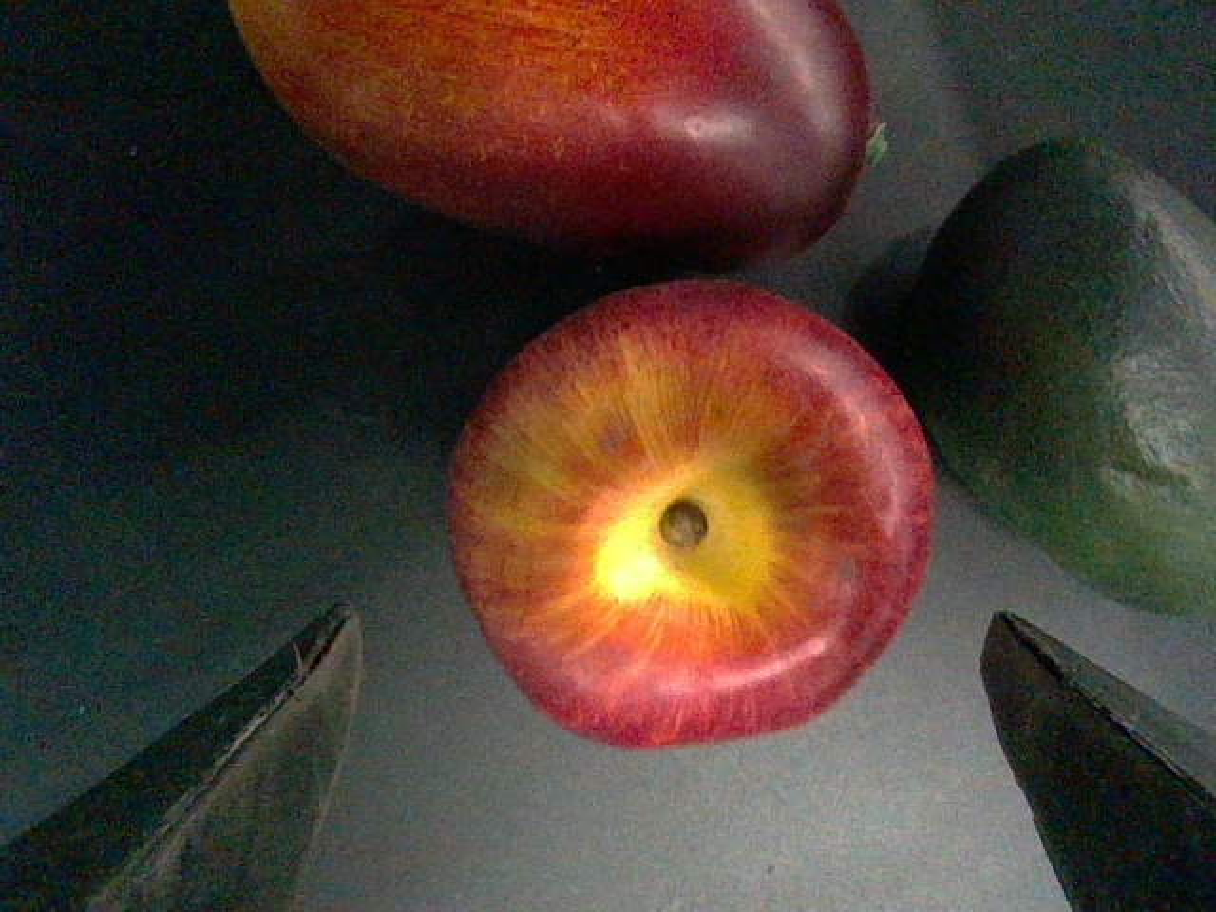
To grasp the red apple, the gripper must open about 0.065m.
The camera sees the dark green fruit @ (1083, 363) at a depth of 0.117m.
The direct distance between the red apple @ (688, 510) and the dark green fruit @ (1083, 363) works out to 0.070m.
